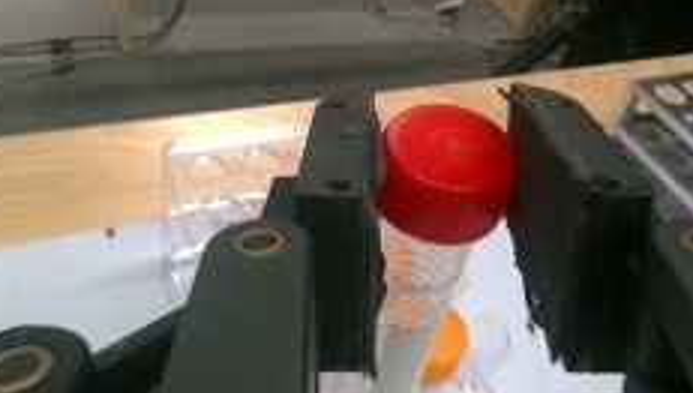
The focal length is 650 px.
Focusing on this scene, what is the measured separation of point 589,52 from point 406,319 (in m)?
1.542

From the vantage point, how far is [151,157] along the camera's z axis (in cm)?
39.5

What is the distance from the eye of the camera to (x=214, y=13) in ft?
5.744

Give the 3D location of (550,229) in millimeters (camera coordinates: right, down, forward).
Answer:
(27, 4, 86)

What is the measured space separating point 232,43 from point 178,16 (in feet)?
0.582

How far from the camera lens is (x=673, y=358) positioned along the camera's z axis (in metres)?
0.070

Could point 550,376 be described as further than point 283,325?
Yes

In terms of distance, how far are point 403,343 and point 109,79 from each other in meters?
1.485

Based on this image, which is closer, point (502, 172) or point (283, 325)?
point (283, 325)

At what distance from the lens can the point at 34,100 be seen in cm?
139.3

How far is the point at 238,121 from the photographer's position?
1.405 feet

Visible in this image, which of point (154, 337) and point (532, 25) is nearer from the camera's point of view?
point (154, 337)

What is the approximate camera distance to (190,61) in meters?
1.580

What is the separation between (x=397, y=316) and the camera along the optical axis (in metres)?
0.123

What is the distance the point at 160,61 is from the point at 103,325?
136.6cm

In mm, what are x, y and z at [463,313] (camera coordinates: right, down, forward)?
(58, 57, 328)

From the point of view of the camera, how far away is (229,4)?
1798 millimetres

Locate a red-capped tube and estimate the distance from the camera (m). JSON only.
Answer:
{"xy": [430, 223], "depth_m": 0.100}
